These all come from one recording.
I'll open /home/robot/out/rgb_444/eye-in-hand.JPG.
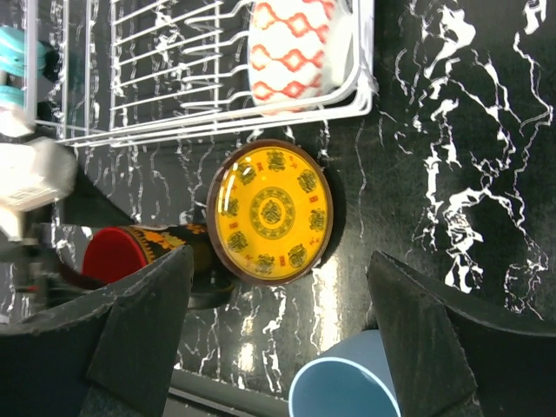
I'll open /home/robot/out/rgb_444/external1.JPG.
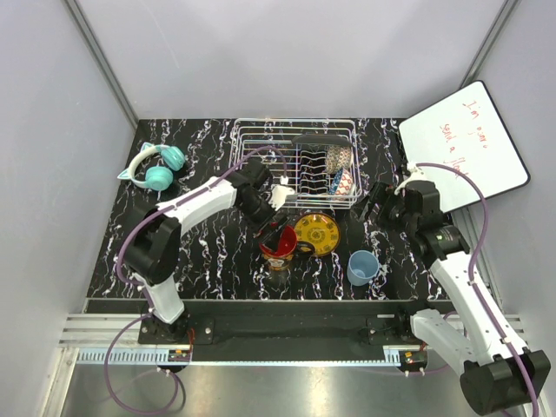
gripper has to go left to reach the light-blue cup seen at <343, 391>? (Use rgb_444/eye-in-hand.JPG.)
no
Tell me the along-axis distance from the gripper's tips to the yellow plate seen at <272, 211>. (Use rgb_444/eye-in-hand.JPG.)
About 6.0 inches, forward only.
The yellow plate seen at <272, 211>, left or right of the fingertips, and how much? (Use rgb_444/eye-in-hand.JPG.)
Just about 0.3 inches left.
